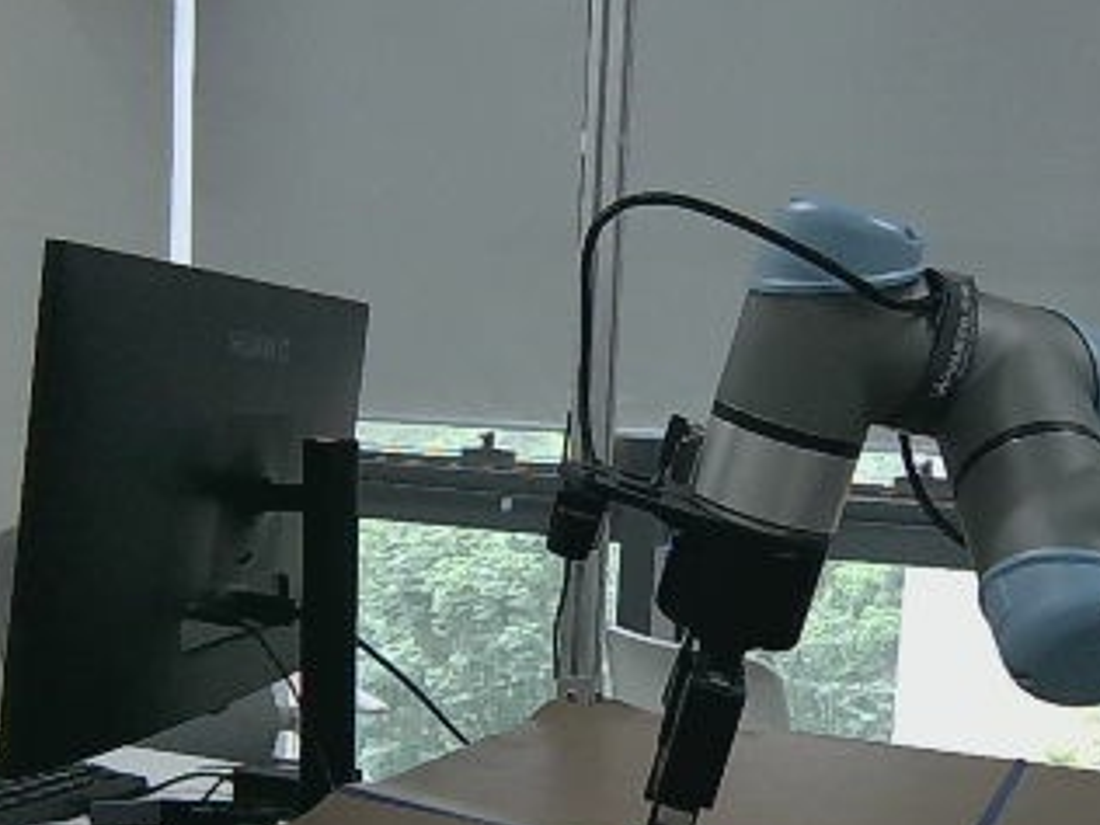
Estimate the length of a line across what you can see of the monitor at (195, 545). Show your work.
True size: about 31.4 cm
Endpoints: (177, 726), (223, 276)
Size in pixels = sqrt((223 - 177)^2 + (726 - 276)^2) = 452 px
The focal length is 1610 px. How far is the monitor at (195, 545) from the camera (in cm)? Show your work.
Distance = focal length * true size / size in pixels = 1610 * 31.4 / 452 = 111.8 cm
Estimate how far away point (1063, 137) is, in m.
2.431
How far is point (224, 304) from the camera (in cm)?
112.7
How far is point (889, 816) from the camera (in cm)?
110.9
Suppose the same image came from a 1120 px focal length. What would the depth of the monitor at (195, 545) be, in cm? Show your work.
Distance = focal length * true size / size in pixels = 1120 * 31.4 / 452 = 77.8 cm
